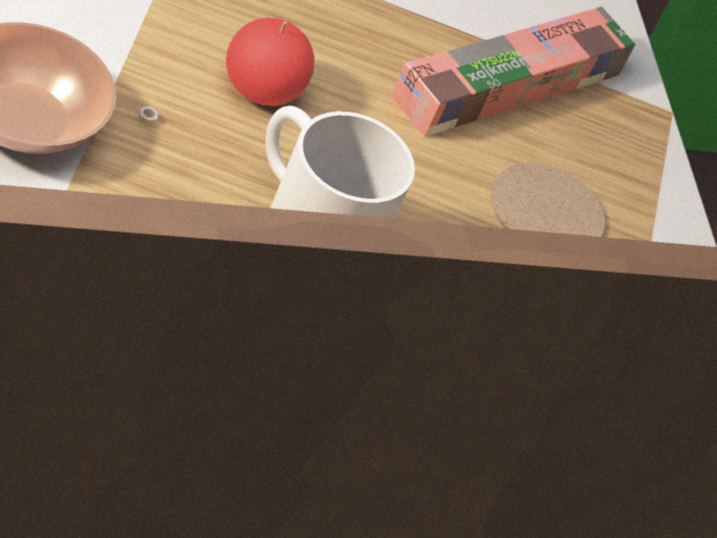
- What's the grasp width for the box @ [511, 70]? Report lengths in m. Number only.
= 0.06
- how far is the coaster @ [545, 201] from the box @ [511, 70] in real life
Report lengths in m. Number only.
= 0.11
